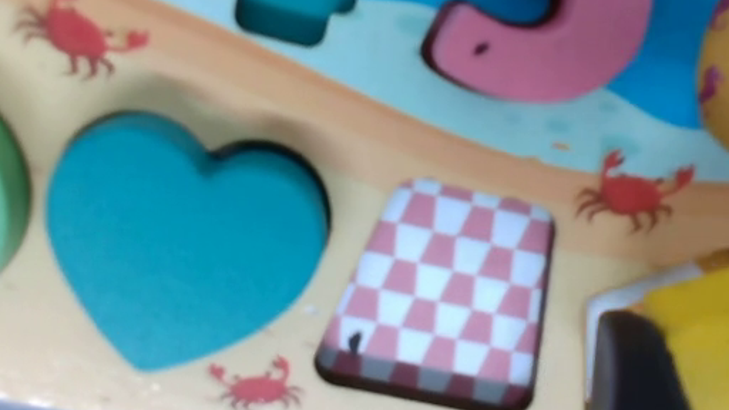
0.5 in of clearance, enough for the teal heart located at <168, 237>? no
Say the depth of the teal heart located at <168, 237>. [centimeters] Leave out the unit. 9.5
